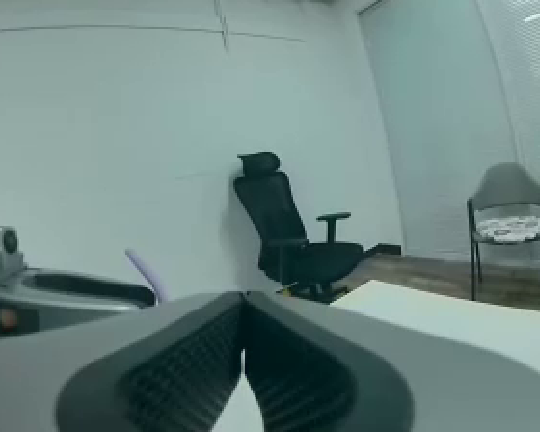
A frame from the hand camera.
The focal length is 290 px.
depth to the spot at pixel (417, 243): 100.9in
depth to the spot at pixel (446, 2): 66.0in
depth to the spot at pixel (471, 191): 79.9in
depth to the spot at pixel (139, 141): 65.8in
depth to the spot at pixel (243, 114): 80.3in
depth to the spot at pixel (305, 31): 92.3in
